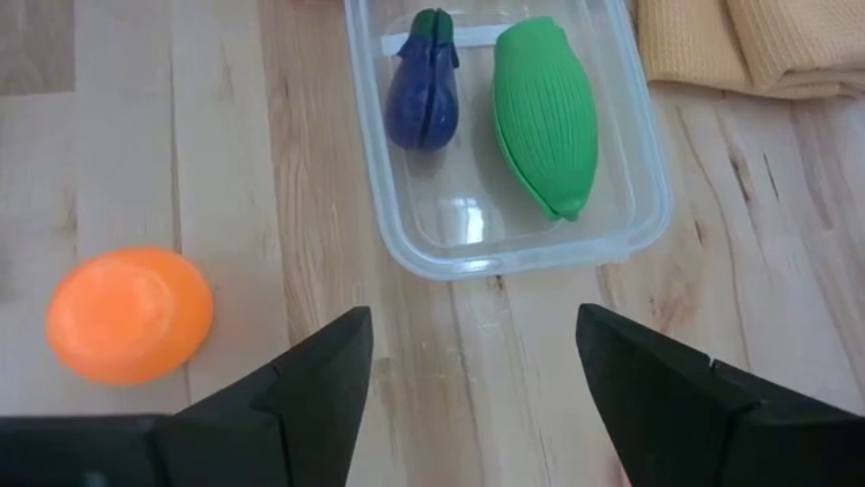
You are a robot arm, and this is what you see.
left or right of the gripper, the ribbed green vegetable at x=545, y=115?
right

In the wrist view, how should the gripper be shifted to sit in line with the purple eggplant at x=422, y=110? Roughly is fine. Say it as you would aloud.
left two centimetres, up four centimetres

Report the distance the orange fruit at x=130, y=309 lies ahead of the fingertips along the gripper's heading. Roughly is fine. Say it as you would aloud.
four centimetres

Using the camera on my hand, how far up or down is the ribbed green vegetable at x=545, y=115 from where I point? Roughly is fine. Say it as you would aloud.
up four centimetres

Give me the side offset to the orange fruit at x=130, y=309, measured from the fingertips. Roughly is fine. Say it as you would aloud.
left twelve centimetres

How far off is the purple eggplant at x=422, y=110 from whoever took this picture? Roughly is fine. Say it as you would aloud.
nineteen centimetres

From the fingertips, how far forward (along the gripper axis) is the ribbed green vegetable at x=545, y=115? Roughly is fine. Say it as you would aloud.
ten centimetres

